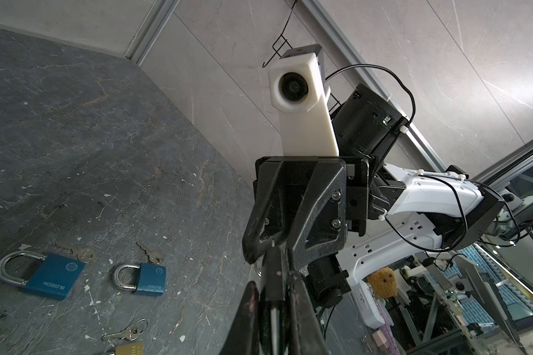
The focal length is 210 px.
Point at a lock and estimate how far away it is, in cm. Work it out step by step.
Pixel: (50, 283)
Edges: (34, 293), (43, 255)
Apparent size = sqrt((43 - 34)^2 + (293 - 255)^2) = 39 px
True size ≈ 3.8 cm
Distance from the camera = focal length * true size / apparent size = 210 * 3.8 / 39 = 20.5 cm
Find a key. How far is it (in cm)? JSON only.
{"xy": [86, 253], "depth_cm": 26.2}
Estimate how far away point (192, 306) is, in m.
0.32
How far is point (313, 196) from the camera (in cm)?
13.8
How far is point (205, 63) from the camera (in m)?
0.68
